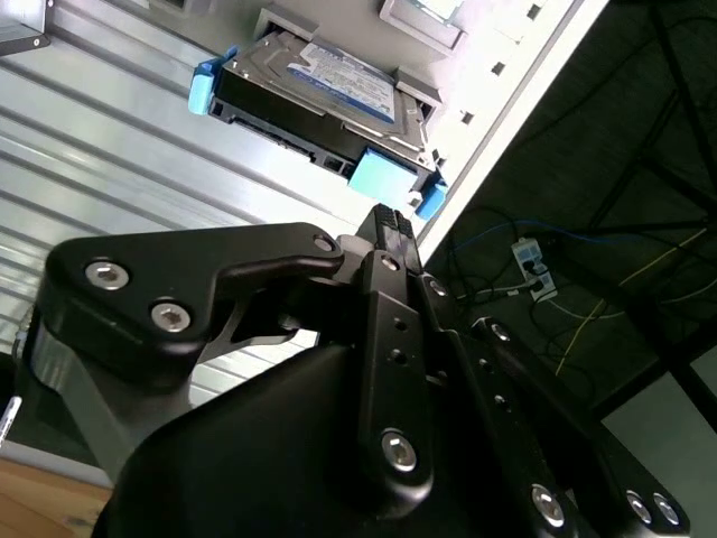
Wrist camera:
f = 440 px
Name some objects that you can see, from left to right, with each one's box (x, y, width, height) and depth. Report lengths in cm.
1. metal bracket: [253, 3, 66, 38], 26.6 cm
2. metal bracket: [380, 0, 86, 56], 28.6 cm
3. metal bracket: [394, 66, 50, 57], 28.9 cm
4. white power strip: [512, 238, 46, 64], 134.0 cm

